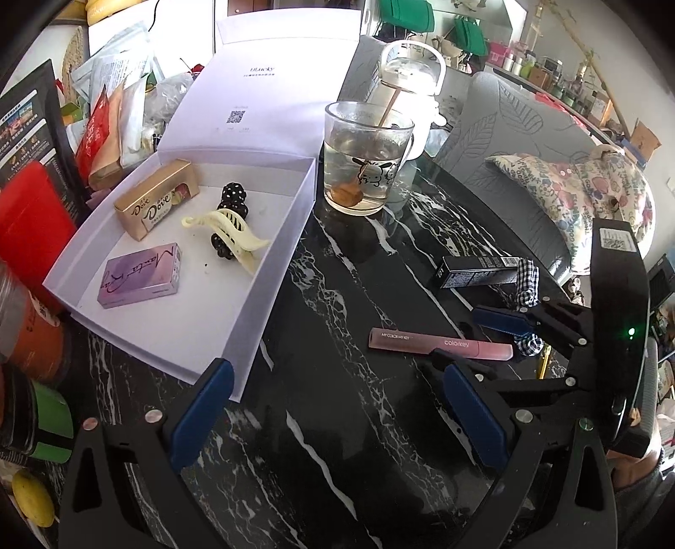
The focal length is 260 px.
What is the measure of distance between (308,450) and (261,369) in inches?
2.63

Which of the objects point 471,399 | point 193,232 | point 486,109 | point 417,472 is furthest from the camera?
point 486,109

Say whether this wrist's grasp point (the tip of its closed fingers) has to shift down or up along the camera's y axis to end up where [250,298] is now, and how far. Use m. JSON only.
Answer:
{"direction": "up", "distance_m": 0.027}

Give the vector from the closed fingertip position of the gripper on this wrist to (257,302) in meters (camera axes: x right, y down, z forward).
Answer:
(-0.051, -0.024, 0.033)

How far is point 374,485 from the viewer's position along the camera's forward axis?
0.135m

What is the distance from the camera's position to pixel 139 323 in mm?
176

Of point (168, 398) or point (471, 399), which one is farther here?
point (168, 398)

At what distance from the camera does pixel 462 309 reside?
0.730 ft

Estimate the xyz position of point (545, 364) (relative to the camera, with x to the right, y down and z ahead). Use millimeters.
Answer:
(208, 78, 186)

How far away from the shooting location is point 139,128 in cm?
23.5

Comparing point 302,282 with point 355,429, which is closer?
point 355,429

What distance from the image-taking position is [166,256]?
19.9 cm

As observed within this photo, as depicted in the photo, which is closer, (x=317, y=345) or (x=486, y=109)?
(x=317, y=345)

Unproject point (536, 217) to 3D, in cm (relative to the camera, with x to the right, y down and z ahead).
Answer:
(39.4, -13.5, 38.4)

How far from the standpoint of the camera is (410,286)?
0.760 ft

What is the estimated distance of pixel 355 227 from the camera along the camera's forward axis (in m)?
0.268

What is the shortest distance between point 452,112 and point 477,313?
201.0 centimetres

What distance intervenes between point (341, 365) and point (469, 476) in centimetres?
13.8

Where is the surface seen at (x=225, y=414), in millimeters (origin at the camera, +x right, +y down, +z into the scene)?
(-77, 90, 153)

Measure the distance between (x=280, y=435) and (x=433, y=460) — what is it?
0.110 meters

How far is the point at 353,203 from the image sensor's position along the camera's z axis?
26.1 cm

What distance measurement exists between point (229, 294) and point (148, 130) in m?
0.289

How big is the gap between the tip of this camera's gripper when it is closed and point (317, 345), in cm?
6.3

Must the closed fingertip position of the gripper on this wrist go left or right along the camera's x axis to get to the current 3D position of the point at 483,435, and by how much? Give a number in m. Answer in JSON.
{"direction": "right", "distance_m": 0.052}

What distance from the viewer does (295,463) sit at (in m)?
0.140

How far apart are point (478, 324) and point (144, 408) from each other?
0.296 m

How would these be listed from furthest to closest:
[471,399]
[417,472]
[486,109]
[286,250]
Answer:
[486,109] > [286,250] > [417,472] > [471,399]
